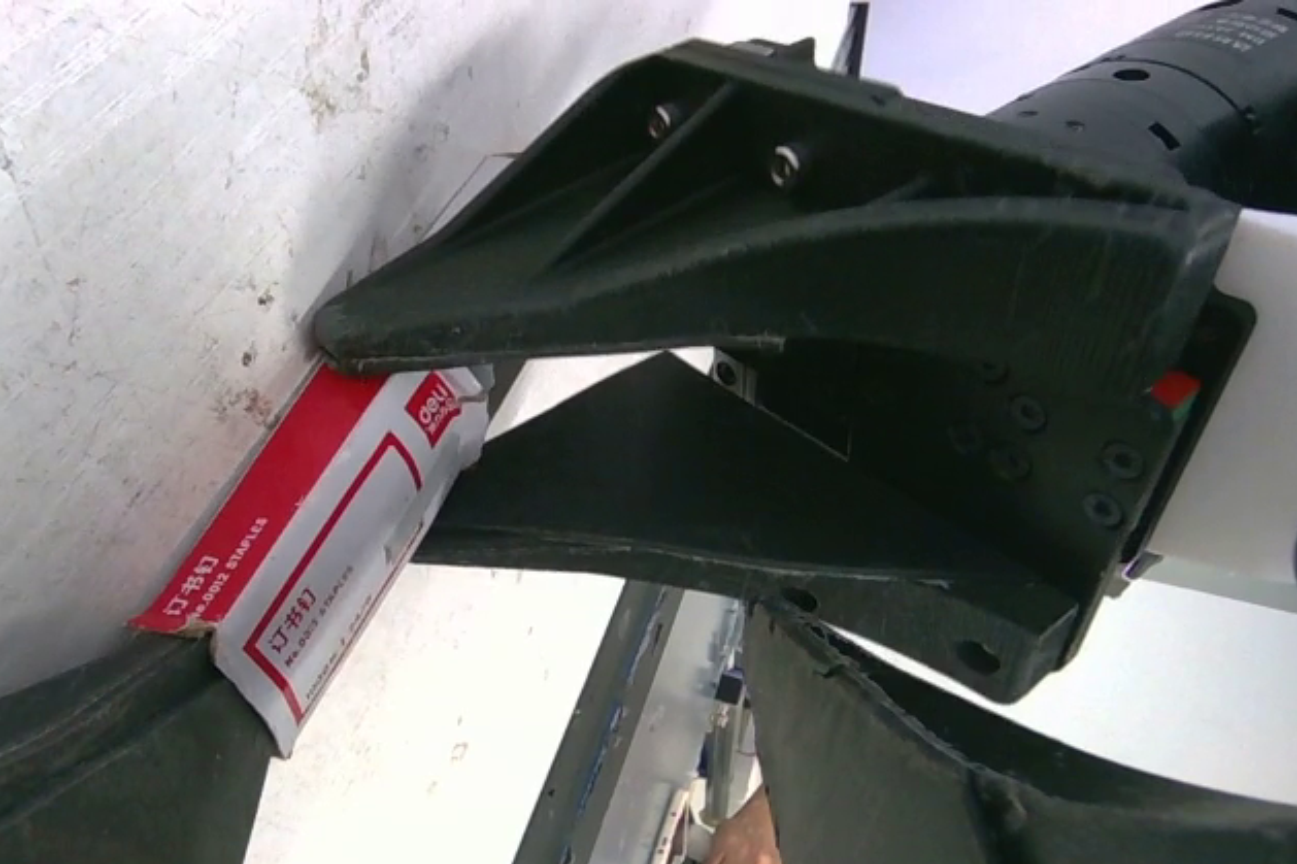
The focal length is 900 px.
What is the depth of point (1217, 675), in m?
1.756
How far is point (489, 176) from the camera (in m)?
0.195
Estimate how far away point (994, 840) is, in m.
0.065
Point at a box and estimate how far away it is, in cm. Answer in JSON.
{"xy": [306, 545], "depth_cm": 13.4}
